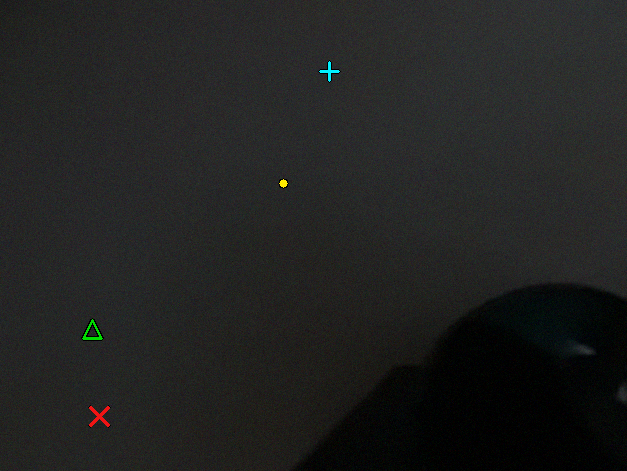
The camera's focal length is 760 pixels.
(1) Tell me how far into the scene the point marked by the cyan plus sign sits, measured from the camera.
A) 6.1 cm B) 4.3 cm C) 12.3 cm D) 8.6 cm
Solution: D) 8.6 cm
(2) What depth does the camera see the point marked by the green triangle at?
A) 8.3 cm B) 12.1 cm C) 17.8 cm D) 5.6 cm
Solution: A) 8.3 cm
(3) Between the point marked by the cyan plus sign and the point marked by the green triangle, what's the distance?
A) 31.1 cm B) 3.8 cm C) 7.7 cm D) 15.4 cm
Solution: B) 3.8 cm
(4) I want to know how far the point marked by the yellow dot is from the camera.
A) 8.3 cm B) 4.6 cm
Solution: A) 8.3 cm
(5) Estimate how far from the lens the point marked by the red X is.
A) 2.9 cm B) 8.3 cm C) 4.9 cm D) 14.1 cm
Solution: B) 8.3 cm
